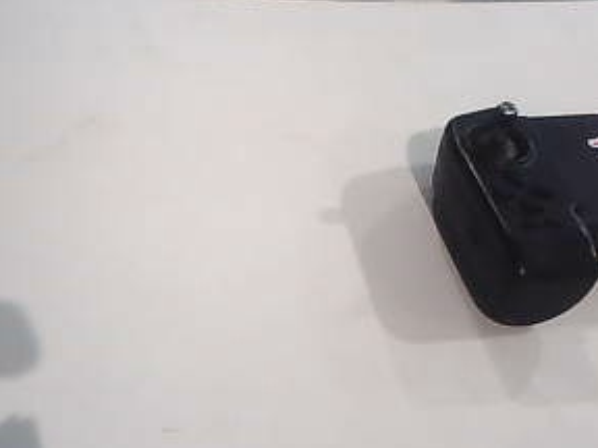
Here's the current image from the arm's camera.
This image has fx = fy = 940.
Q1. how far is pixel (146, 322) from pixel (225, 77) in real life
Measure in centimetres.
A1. about 17.9 cm

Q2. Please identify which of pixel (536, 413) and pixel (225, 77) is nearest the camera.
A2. pixel (536, 413)

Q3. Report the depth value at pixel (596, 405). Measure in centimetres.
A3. about 38.4 cm

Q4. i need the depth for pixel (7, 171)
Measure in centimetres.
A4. about 43.5 cm

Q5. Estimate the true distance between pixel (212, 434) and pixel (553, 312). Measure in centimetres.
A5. about 15.2 cm

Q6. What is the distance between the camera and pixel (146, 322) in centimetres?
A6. about 38.2 cm

